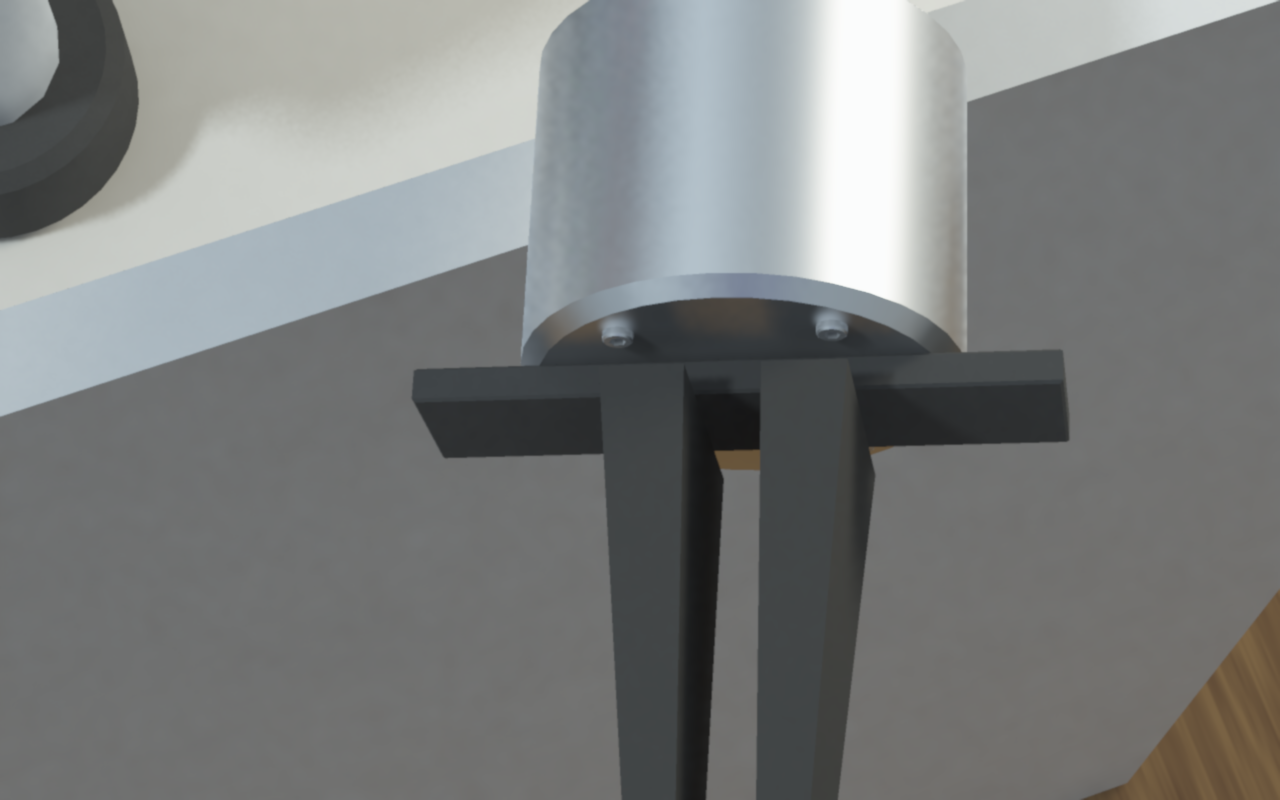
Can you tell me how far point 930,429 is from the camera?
0.53 meters

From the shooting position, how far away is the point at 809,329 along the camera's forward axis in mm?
506

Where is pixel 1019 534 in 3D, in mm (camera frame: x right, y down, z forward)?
(115, 41, 974)

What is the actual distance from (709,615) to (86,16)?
1.080 feet

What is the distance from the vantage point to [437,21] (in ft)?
2.72

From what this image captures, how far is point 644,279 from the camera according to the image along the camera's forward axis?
49.9 centimetres

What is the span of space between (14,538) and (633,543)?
0.20 metres

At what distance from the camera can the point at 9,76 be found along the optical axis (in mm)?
762

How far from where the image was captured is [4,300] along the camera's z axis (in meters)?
0.80

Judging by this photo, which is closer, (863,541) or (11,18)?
(863,541)

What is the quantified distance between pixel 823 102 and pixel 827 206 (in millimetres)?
18

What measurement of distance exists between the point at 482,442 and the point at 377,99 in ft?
0.99

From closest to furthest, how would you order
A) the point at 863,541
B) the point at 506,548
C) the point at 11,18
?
the point at 863,541
the point at 11,18
the point at 506,548

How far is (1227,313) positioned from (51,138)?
29.8 centimetres

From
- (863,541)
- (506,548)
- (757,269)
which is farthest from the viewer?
(506,548)

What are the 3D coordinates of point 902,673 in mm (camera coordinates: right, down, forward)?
(90, 94, 1108)

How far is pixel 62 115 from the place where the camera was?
78.2cm

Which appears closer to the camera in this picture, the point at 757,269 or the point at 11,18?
the point at 757,269

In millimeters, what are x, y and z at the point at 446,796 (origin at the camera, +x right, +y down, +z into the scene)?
(-62, 127, 1035)

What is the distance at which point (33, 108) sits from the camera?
78.2 centimetres

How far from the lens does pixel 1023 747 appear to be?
4.402 feet

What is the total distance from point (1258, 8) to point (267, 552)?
0.25 meters
